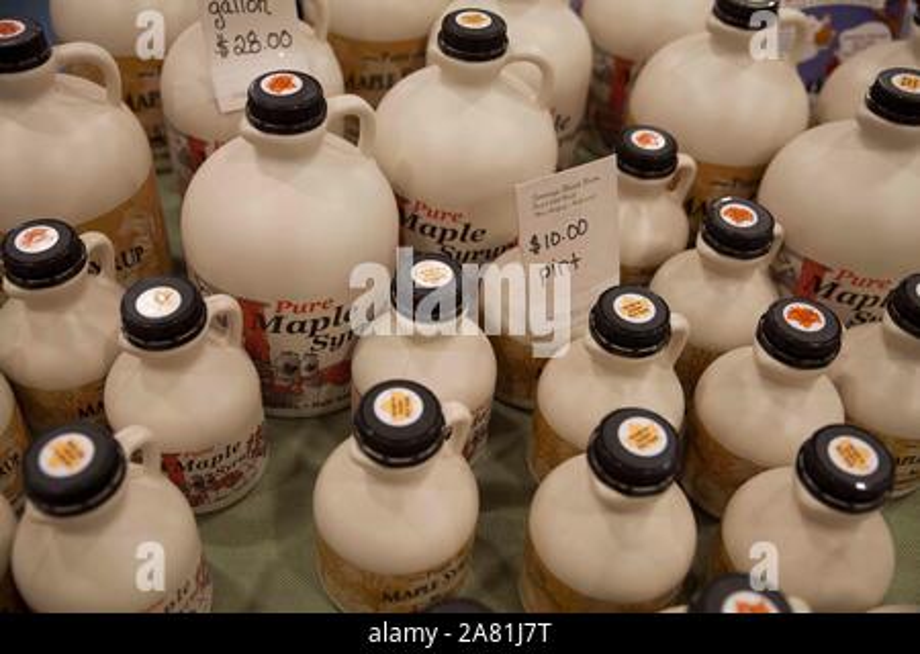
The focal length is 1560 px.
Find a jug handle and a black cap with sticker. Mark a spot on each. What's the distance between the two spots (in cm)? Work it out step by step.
Jug handle: pixel (97, 62), depth ≈ 82.3 cm
Black cap with sticker: pixel (737, 597), depth ≈ 64.6 cm
Difference in the image plane ≈ 39.6 cm
Depth difference = 82.3 − 64.6 = 17.7 cm
Distance = √(difference in the image plane² + depth difference²) = √(39.6² + 17.7²) = 43.4 cm
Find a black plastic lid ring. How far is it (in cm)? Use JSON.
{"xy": [74, 469], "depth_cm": 65.9}
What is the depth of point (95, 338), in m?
0.777
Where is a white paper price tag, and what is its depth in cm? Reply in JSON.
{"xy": [573, 227], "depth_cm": 80.5}
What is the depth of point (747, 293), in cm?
82.2
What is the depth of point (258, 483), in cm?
81.8
